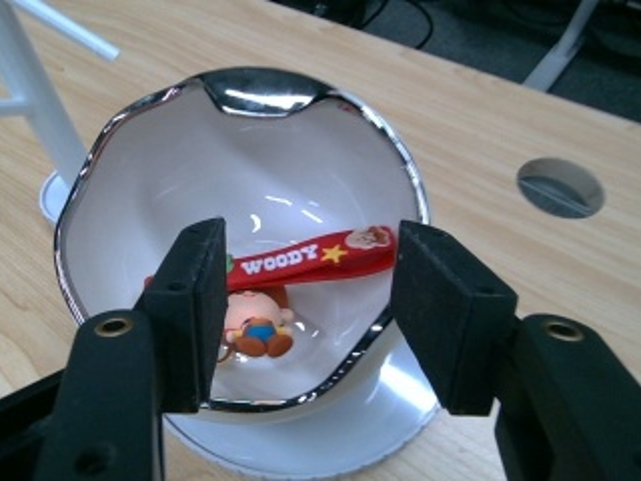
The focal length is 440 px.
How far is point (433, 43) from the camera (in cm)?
143.3
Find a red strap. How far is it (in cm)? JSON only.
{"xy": [307, 259], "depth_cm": 17.9}
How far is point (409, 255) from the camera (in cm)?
9.5
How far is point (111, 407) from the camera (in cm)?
5.4
